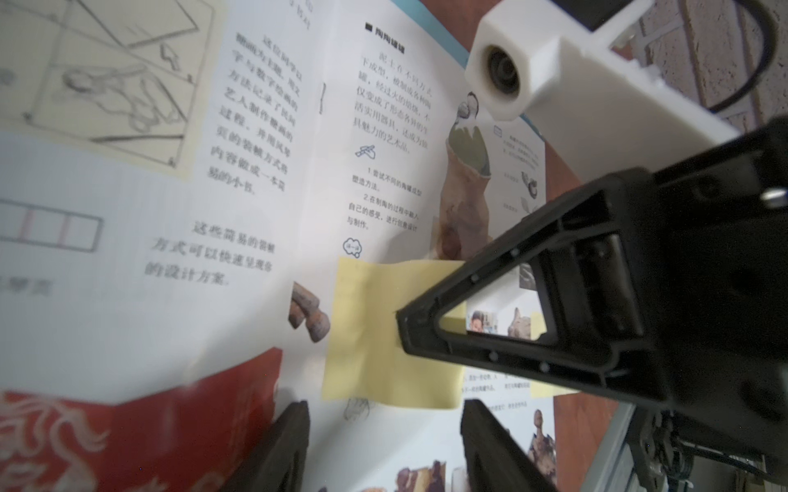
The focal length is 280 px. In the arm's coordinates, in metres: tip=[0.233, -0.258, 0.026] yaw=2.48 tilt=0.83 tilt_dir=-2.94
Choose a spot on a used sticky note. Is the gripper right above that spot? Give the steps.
Used sticky note: at (371, 341)
Spot straight below the gripper: (369, 392)
Offset right in the image ≈ 0.000 m
Offset up in the image ≈ 0.018 m
Image right, in the arm's axes = (cos(yaw), sin(yaw)) = (cos(2.48), sin(2.48)) = (-0.789, 0.614)
Image up, in the arm's axes = (-sin(yaw), cos(yaw)) = (-0.614, -0.789)
Move = offset right · image right + offset up · image up = 0.000 · (-0.789, 0.614) + 0.018 · (-0.614, -0.789) = (-0.011, -0.014) m
New position = tip + move = (0.233, -0.258) + (-0.011, -0.014) = (0.222, -0.272) m
Distance to move = √((-0.011)² + (-0.014)²) = 0.018 m
Lined up (within 0.02 m)? 0.018 < 0.02, so yes
